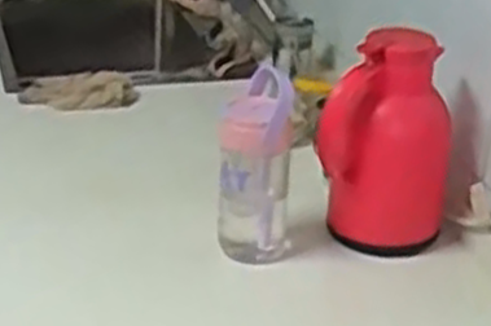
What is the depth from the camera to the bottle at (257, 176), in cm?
118.1
